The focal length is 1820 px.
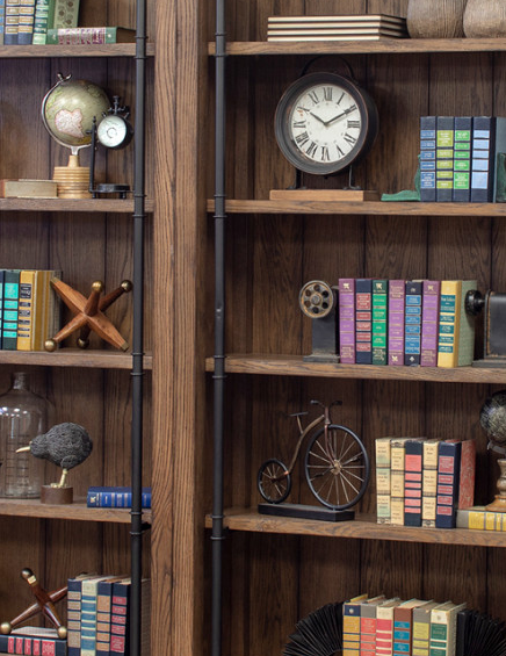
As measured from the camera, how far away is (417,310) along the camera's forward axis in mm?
4793

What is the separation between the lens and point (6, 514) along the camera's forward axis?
17.4ft

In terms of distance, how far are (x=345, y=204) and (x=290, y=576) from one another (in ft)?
3.61

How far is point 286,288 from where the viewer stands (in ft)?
16.9

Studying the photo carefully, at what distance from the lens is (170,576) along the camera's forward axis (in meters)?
4.90

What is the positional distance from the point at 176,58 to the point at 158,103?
0.43 ft

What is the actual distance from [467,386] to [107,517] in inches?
41.4

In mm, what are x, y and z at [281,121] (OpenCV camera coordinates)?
(77, -563, 4990)

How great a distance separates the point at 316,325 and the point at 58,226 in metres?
0.91

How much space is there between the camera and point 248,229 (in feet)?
17.0

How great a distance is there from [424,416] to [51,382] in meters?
1.13

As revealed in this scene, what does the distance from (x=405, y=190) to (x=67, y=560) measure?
4.97ft

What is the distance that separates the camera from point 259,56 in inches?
201

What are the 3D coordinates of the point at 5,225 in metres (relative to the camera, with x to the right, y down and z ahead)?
(-0.74, -0.30, 5.44)

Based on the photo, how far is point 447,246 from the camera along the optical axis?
16.4 ft

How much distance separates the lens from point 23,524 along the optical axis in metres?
5.46

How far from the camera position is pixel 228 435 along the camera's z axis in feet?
16.7

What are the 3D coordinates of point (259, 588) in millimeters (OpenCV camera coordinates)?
(18, 744, 5196)
